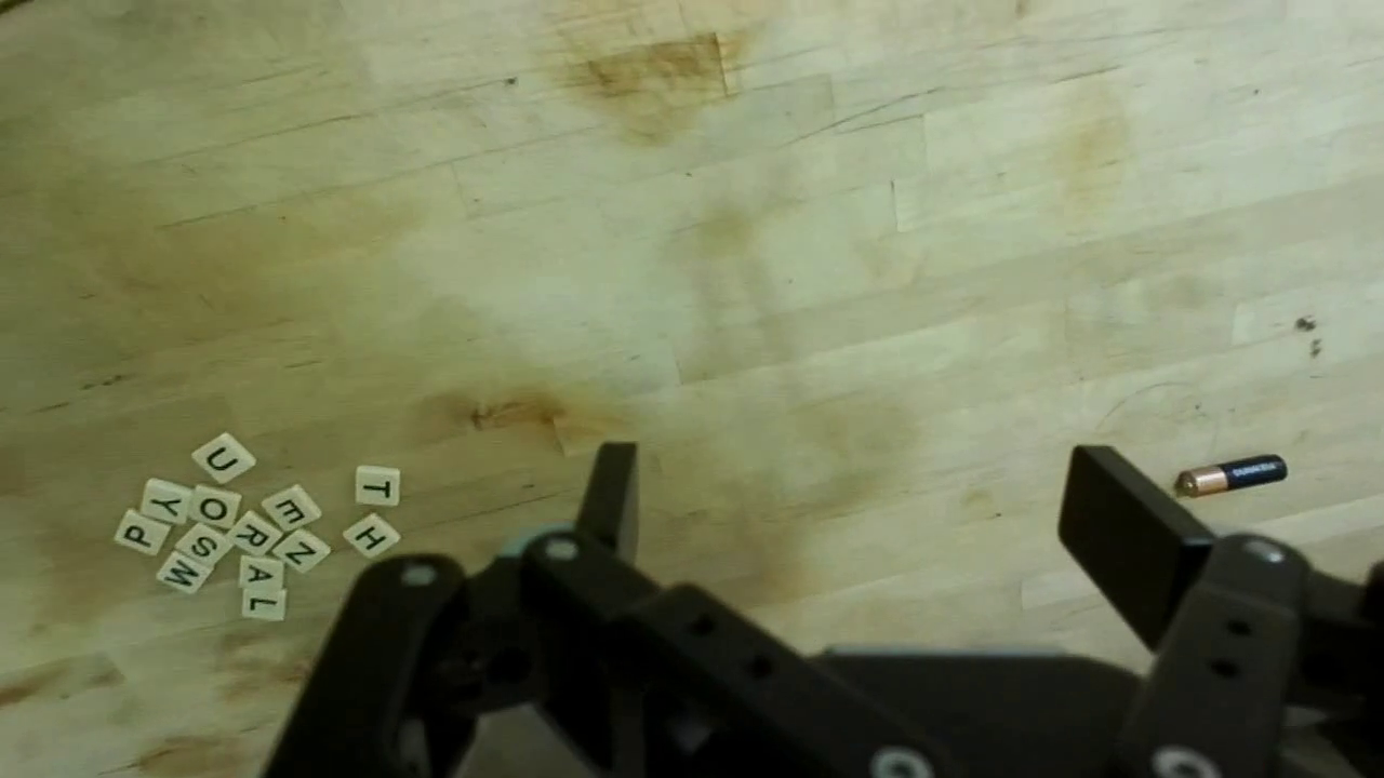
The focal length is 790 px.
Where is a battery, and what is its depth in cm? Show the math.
Pixel: (1233, 475)
Opposite edges: (1175, 486), (1285, 465)
Apparent size = √((1285 − 1175)² + (486 − 465)²) = 112 px
Real size ≈ 5.5 cm
Distance from the camera = focal length × real size ÷ apparent size = 790 × 5.5 ÷ 112 = 38.8 cm
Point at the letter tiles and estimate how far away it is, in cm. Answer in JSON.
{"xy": [215, 505], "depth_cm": 35.5}
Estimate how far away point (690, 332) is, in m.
0.346
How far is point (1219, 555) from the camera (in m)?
0.115
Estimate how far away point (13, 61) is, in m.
0.273
